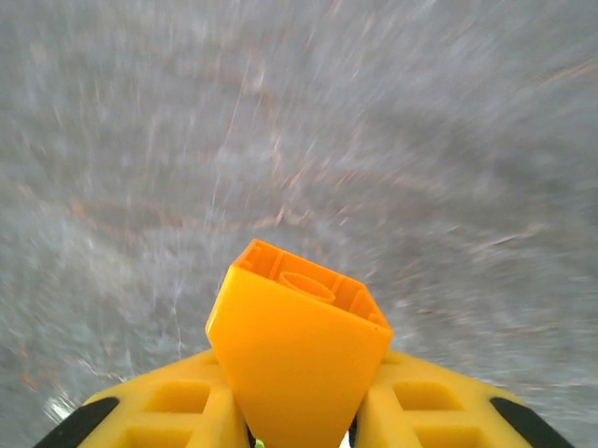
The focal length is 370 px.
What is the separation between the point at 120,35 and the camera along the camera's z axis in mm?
209

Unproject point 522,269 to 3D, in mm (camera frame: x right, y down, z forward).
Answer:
(88, 19, 145)

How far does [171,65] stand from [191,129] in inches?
1.55

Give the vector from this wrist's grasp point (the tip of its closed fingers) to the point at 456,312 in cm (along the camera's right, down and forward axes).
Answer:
(6.3, 0.2, 5.7)

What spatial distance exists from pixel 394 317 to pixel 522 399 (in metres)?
0.06

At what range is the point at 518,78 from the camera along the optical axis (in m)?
0.15

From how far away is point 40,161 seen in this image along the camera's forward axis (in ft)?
0.71

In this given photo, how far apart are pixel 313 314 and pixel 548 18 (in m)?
0.17

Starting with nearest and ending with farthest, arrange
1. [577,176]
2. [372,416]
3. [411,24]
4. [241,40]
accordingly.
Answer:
1. [372,416]
2. [577,176]
3. [411,24]
4. [241,40]

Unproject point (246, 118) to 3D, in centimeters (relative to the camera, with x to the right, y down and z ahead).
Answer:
(-2.8, -5.2, 18.3)

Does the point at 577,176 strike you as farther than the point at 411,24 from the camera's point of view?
No

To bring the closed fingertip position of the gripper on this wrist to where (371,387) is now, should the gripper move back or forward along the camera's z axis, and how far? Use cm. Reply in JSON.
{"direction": "back", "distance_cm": 2.6}

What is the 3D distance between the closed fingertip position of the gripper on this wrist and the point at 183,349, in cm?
11.1

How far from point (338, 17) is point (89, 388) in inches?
9.11

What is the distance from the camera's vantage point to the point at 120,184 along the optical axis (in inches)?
7.88

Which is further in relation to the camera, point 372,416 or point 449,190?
point 449,190

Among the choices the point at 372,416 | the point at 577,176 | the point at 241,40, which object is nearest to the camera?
the point at 372,416

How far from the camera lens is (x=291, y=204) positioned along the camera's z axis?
0.566 feet

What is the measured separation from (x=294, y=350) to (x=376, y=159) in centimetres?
11.6

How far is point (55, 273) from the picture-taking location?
207mm

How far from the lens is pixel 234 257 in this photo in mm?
178

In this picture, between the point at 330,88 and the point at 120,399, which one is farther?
the point at 330,88

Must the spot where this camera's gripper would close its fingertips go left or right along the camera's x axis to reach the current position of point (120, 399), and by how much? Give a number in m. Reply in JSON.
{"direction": "left", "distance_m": 0.032}

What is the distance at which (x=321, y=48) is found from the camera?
0.17 metres

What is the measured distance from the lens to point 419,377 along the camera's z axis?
7.0 centimetres

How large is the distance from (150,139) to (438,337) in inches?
6.82

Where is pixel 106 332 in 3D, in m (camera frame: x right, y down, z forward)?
(-0.106, 0.060, 0.195)
